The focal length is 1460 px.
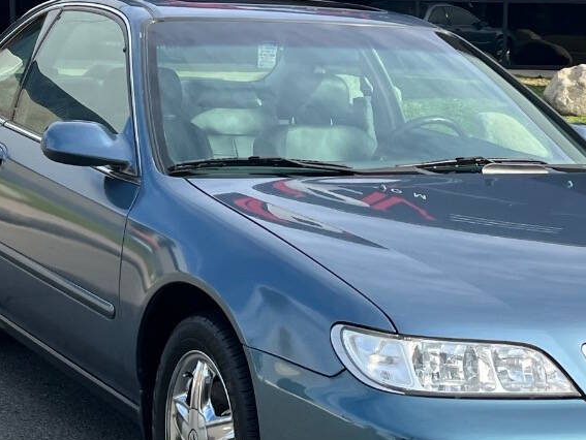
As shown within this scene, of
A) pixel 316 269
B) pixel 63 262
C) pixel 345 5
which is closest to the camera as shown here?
pixel 316 269

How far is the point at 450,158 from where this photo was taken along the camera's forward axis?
16.2ft

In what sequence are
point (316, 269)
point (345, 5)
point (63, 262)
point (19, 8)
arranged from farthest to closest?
1. point (19, 8)
2. point (345, 5)
3. point (63, 262)
4. point (316, 269)

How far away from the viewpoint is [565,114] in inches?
547

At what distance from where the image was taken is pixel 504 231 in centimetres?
410

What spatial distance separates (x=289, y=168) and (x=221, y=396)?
3.09 ft

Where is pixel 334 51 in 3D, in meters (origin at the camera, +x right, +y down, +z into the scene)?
(0.15, -0.60, 5.22)

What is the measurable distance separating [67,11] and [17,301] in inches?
46.8

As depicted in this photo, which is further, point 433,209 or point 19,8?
point 19,8

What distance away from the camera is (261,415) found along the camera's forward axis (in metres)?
3.73

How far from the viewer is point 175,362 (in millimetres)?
4180

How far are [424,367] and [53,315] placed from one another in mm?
1960

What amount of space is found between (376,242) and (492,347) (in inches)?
22.6

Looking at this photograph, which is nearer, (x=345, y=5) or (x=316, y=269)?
(x=316, y=269)

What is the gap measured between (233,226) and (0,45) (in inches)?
104

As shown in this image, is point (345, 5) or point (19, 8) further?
point (19, 8)

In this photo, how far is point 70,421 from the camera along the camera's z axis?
18.1 ft

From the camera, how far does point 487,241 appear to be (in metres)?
4.00

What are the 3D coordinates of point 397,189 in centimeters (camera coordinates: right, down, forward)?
(32, -9, 451)

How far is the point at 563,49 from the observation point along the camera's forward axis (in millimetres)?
19005

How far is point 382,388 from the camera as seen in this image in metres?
3.43

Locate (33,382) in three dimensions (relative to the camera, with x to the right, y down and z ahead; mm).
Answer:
(-1067, 671, 6044)

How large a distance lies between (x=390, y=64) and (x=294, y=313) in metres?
1.82
